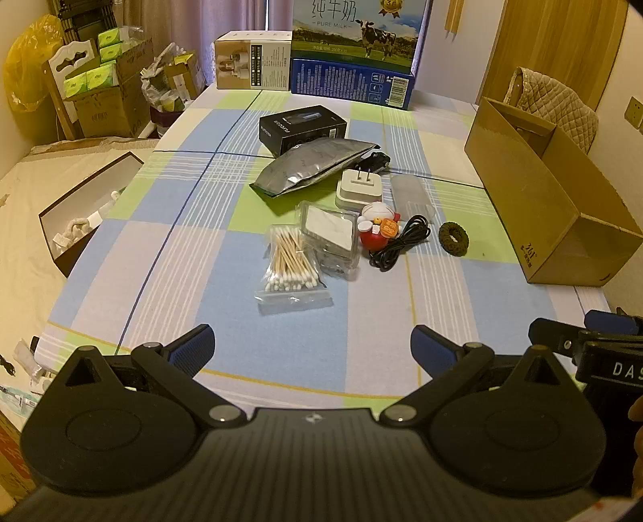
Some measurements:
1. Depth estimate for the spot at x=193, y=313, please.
0.281 metres
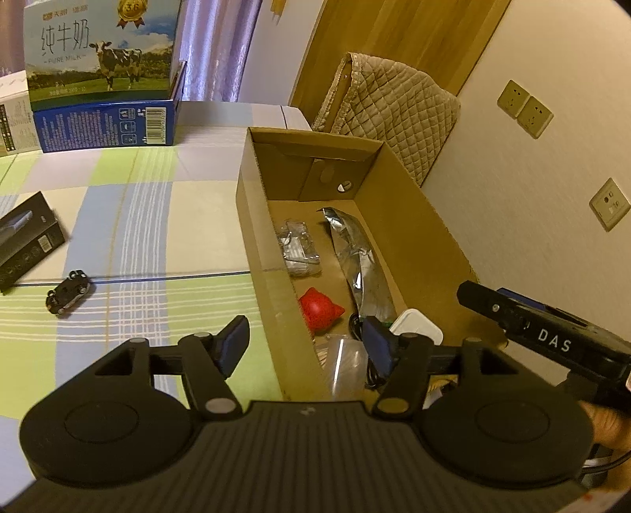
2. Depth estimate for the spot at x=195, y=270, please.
0.350 metres
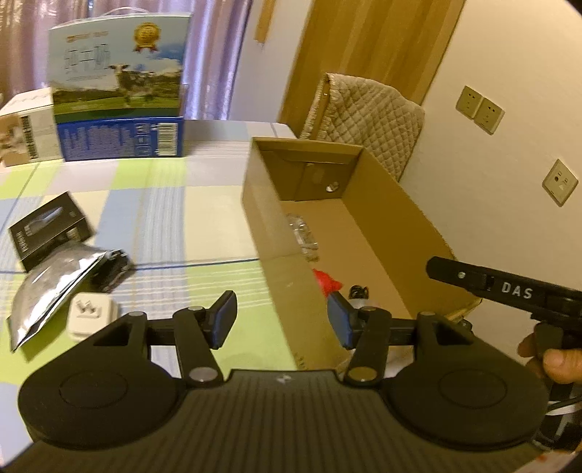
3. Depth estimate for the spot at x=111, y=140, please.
0.445 metres
